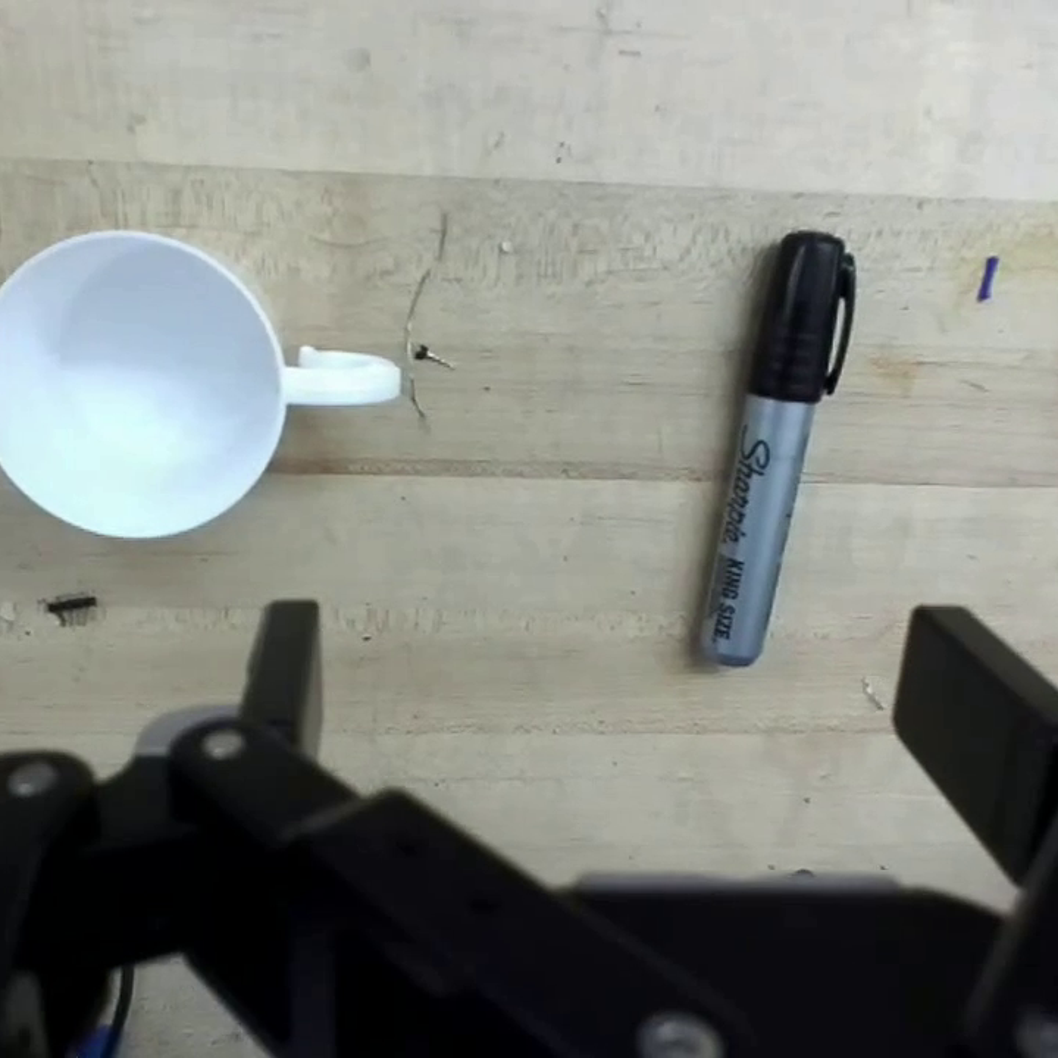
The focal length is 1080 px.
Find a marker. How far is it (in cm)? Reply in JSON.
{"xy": [813, 274], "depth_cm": 32.2}
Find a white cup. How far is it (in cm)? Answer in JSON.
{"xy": [134, 379], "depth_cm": 32.5}
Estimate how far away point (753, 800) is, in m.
0.396
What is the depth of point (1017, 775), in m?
0.130
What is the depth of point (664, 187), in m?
0.331
